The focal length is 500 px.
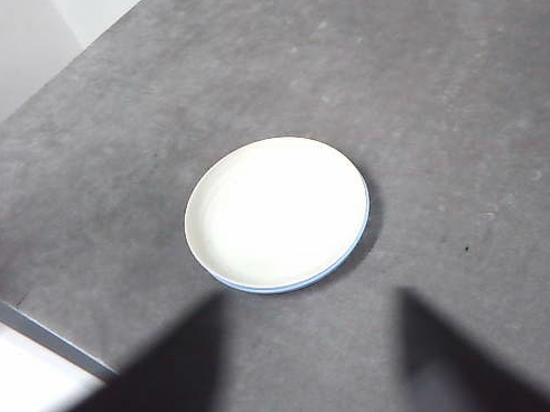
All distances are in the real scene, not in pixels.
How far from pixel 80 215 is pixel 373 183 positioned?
15.02 inches

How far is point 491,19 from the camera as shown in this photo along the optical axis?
0.688m

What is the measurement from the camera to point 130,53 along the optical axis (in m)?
0.893

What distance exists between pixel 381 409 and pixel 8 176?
0.625m

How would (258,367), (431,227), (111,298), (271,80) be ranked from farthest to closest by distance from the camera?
1. (271,80)
2. (111,298)
3. (431,227)
4. (258,367)

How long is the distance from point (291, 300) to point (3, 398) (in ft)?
1.021

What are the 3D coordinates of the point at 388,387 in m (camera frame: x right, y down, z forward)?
(0.098, 0.157, 0.438)

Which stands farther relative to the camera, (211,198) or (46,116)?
(46,116)

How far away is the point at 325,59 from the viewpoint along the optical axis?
736 millimetres

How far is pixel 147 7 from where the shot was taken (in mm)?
980

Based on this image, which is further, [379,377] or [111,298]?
[111,298]

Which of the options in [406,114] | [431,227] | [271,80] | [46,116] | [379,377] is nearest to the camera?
[379,377]

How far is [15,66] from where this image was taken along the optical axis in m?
1.458

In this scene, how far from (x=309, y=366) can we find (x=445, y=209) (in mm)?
213

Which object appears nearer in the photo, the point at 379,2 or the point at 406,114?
the point at 406,114

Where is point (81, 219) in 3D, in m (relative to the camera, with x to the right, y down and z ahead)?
(-0.248, 0.017, 0.671)

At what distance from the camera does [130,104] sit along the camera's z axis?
0.800 m

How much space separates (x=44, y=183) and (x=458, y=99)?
22.69 inches

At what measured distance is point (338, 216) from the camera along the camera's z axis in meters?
0.547

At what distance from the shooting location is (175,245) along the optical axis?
1.987ft

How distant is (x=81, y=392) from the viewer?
0.525 metres

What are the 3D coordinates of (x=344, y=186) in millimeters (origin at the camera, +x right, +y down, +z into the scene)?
(78, -22, 561)

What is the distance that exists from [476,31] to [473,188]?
0.915 feet
